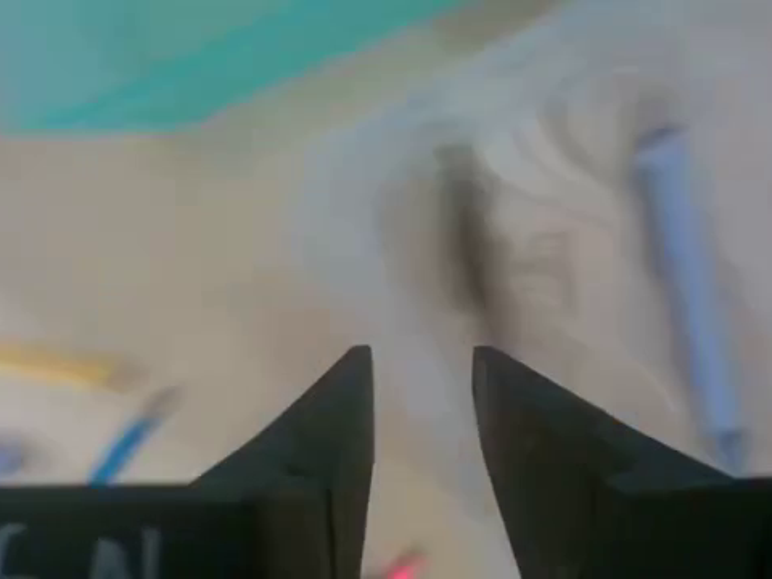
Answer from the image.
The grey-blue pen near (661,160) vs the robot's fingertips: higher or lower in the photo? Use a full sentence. In the photo, the grey-blue pen near (661,160) appears higher than the robot's fingertips.
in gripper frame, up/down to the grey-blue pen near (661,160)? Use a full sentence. In end-effector coordinates, the vertical delta from the gripper's pointing axis to the grey-blue pen is 34 millimetres up.
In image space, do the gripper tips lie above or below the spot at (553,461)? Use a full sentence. In the photo, the gripper tips are above the spot at (553,461).
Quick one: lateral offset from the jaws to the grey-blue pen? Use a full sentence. To be in line with the grey-blue pen, the fingertips should slide 93 millimetres to the right.
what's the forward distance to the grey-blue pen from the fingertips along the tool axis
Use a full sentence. Measured along the approach axis, the fingertips are short of the grey-blue pen by 100 millimetres.
